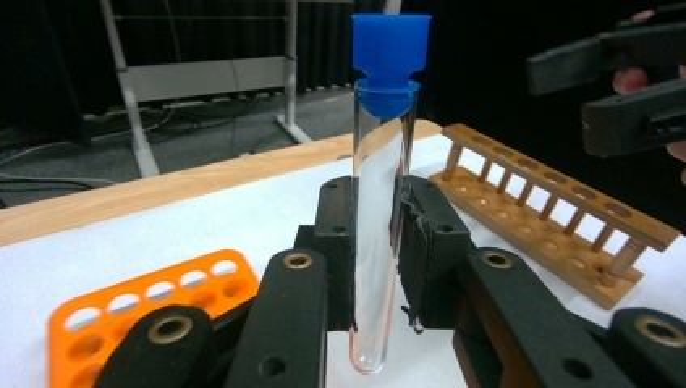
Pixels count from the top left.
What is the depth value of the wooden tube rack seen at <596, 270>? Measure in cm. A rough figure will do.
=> Its depth is about 35 cm.
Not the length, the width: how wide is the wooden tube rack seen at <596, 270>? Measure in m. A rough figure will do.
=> roughly 0.09 m
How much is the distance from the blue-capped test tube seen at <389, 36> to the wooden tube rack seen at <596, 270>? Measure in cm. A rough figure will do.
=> Straight line: 39 cm.
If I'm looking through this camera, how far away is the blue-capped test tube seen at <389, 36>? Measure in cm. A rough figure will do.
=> The camera is 6 cm from the blue-capped test tube seen at <389, 36>.
